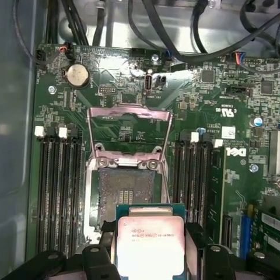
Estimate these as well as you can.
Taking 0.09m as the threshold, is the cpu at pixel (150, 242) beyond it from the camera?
Yes
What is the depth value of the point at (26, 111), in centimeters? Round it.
Roughly 21cm
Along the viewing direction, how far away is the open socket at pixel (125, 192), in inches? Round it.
Roughly 8in
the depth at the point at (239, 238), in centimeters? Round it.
Roughly 22cm
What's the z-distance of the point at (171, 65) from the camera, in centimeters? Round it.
Roughly 22cm
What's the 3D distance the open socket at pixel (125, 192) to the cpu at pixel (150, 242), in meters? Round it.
Roughly 0.08m
